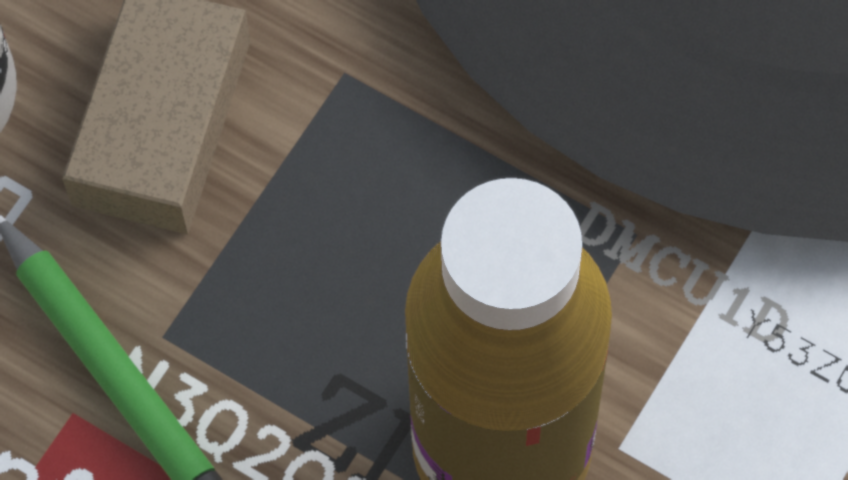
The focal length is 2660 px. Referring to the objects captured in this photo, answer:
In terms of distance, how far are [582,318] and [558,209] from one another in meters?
0.032

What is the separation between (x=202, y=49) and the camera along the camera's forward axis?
72.0 cm

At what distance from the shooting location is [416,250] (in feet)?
2.361

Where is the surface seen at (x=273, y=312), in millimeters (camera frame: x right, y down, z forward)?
(-40, 19, 714)

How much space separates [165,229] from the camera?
72.3cm

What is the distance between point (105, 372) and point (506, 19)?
14.6cm

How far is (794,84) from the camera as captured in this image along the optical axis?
2.396 feet

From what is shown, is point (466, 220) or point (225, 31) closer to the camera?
point (466, 220)

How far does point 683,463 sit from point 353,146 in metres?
0.126

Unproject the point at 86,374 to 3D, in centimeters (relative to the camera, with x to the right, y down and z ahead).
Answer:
(-9.0, 3.6, 70.8)

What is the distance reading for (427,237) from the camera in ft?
2.366

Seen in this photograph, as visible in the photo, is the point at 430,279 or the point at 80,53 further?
the point at 80,53

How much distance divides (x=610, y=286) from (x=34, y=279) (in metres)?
0.154

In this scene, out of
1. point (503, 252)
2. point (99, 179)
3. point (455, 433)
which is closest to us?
point (503, 252)

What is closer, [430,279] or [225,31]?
[430,279]

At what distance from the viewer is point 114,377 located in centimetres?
69.6

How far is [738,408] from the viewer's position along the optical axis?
70.2 cm

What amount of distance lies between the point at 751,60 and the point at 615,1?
0.135 ft

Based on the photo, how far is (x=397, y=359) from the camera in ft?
2.323

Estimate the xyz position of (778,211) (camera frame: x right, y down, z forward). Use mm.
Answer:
(94, -8, 704)

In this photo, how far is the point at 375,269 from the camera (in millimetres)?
718

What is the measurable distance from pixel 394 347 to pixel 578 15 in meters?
0.107

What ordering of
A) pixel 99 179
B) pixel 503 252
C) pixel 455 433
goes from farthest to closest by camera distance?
pixel 99 179 → pixel 455 433 → pixel 503 252
